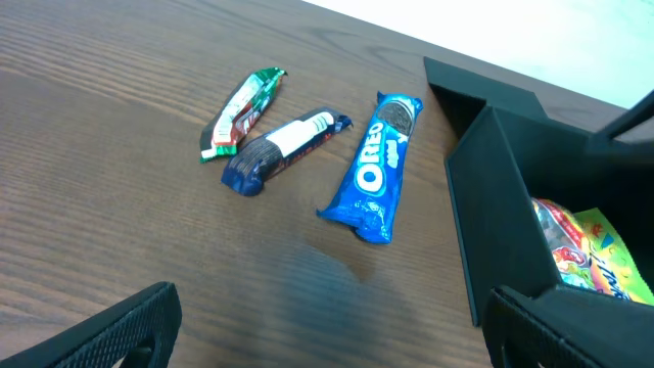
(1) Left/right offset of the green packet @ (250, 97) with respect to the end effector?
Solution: Left by 7 centimeters.
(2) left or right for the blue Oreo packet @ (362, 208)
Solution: Right.
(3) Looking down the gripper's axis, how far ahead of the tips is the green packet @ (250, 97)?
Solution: 23 centimeters.
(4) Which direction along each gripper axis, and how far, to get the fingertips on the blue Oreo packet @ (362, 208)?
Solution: Right by 2 centimeters, down by 5 centimeters and forward by 15 centimeters.
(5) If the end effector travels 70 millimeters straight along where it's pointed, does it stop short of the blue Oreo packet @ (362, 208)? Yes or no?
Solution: Yes.
